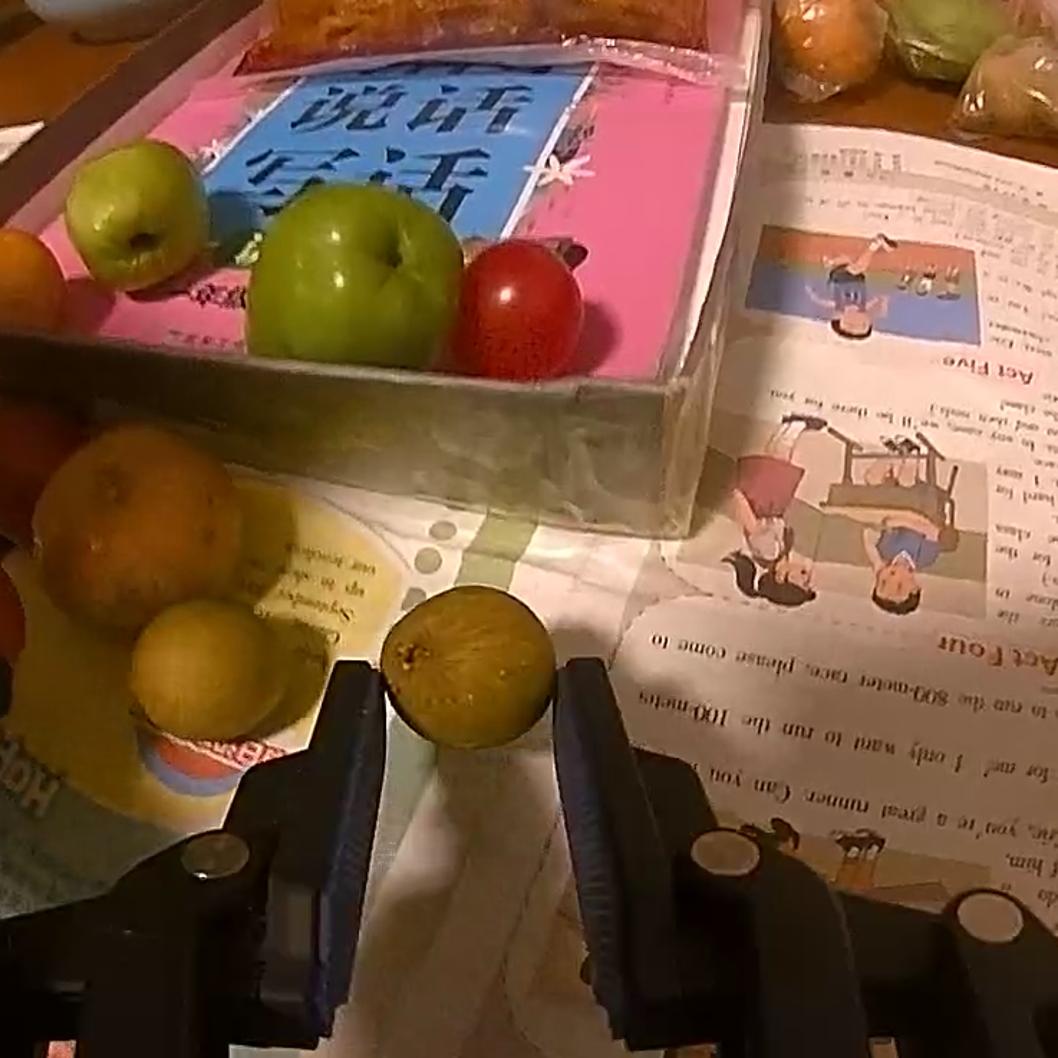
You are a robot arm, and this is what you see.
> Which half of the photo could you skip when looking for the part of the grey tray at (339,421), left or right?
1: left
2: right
2
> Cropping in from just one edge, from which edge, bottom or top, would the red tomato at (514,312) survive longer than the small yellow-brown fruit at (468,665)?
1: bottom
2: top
1
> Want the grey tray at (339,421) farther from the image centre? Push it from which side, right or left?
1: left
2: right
2
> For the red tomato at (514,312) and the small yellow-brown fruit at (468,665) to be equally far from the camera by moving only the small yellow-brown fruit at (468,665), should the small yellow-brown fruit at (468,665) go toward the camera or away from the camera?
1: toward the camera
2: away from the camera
2
